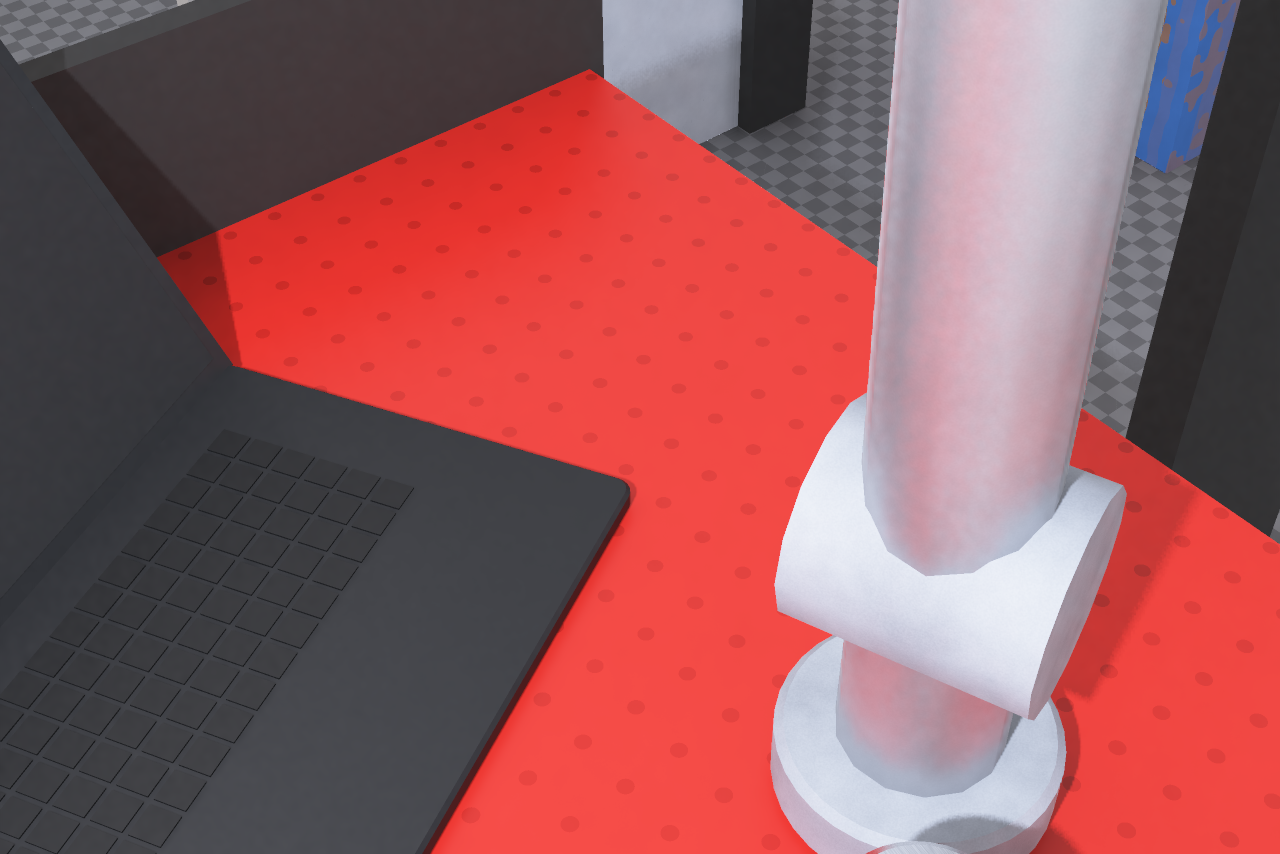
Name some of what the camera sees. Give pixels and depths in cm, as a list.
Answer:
- laptop [238, 563]: 83.9 cm

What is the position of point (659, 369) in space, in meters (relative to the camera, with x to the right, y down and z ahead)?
(0.011, -0.032, 0.957)

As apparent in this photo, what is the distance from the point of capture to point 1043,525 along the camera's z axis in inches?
24.15

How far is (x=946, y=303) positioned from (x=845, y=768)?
0.266m

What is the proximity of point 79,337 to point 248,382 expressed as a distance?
98 millimetres

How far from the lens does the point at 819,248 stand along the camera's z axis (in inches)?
40.69

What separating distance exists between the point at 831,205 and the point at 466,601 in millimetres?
1876

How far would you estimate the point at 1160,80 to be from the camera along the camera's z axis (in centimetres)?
259.0

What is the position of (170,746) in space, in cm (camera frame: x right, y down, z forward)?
(-20.5, 13.9, 76.1)

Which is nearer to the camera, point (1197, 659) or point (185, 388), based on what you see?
point (1197, 659)

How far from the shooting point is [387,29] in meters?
1.047

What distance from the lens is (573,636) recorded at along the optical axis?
0.821 m

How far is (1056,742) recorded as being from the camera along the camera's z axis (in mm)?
734

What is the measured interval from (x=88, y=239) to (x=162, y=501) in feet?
0.450

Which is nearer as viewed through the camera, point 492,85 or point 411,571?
point 411,571

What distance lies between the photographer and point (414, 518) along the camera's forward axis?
860 mm

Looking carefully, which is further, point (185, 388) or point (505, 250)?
point (505, 250)

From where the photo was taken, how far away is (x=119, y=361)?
883mm
